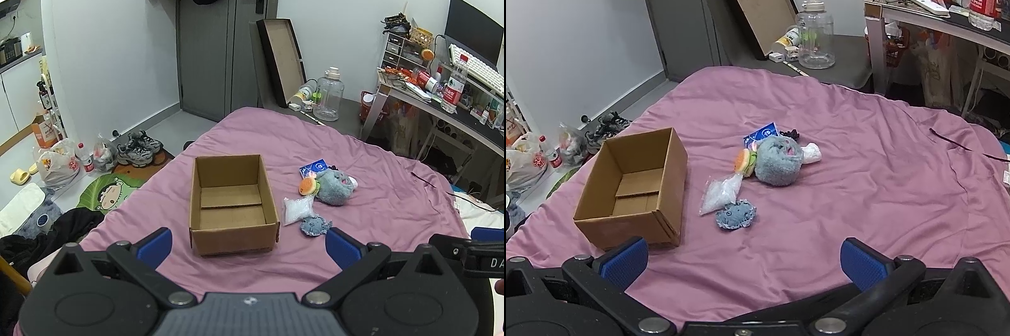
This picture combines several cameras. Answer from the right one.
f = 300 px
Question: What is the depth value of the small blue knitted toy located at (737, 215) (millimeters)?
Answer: Depth: 475 millimeters.

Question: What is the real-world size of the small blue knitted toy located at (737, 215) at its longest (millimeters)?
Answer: It's about 67 millimeters long.

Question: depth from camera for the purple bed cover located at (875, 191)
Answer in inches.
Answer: 18.9 inches, roughly.

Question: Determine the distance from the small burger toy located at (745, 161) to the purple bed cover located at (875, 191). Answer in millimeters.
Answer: That's roughly 238 millimeters.

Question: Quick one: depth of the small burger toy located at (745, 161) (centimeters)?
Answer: 54.0 centimeters, roughly.

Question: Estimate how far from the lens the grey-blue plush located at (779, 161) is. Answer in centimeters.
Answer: About 49.5 centimeters.

